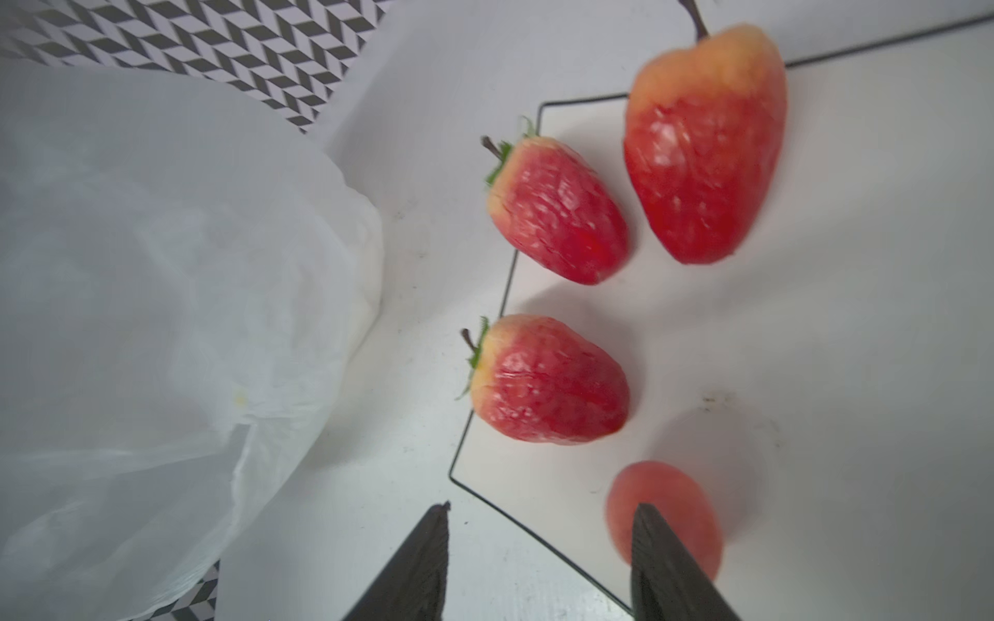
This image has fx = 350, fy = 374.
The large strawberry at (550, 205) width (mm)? approx. 47 millimetres
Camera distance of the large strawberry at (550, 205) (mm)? approx. 155 millimetres
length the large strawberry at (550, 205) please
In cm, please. approx. 7.9 centimetres
